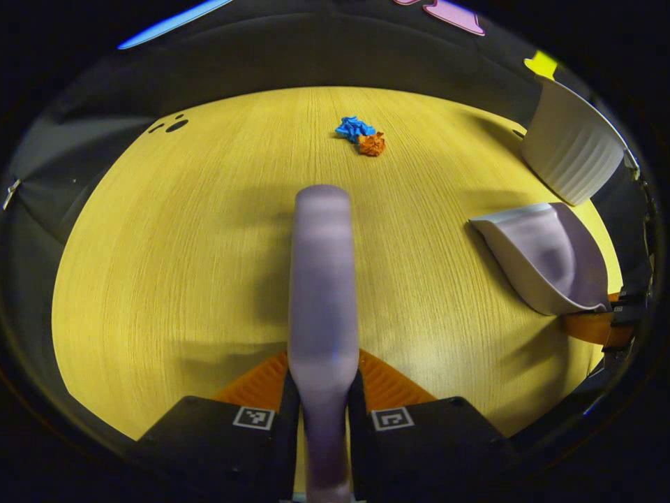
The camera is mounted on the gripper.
From the camera, how far is the pale lilac broom at (323, 280)? Give it in metres. Answer in a sentence.

I'd say 0.110 meters.

What depth does the camera see the yellow desktop at (167, 280) at? Give it in metres. Answer in a sentence.

It's roughly 0.156 meters from the lens.

Estimate how far from the lens the spot at (195, 334) is. Give it in metres. Answer in a sentence.

I'd estimate 0.135 meters.

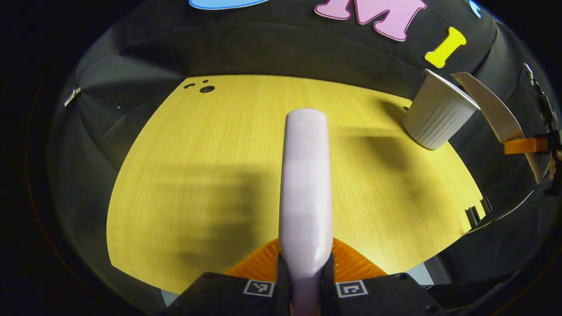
From the camera, how far is the spot at (183, 186)? Give it in metres. Answer in a sentence.

I'd say 0.283 meters.

What depth does the camera see the broom at (305, 189) at? Give it in metres. Answer in a sentence.

It's roughly 0.115 meters from the lens.

Estimate how far from the lens the yellow table at (201, 179) is. Give it in metres. Answer in a sentence.

I'd estimate 0.298 meters.

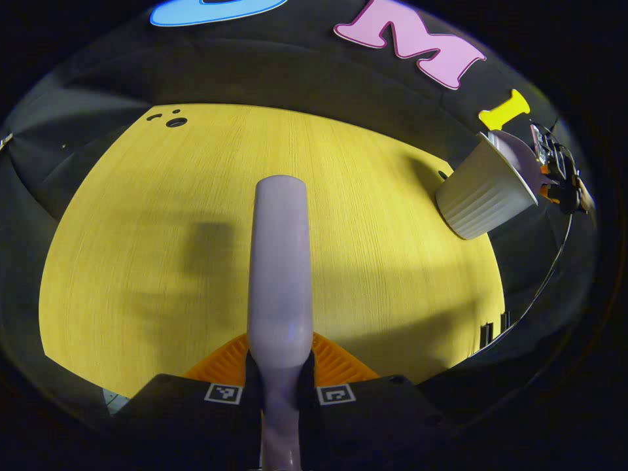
From the camera, how far is the spot at (167, 348)? Give it in metres. Answer in a sentence.

I'd say 0.171 meters.

What depth does the camera see the spot at (229, 250) at? Give it in metres. Answer in a sentence.

It's roughly 0.264 meters from the lens.

Estimate how far from the lens the counter at (134, 249) is. Give it in metres. Answer in a sentence.

I'd estimate 0.212 meters.

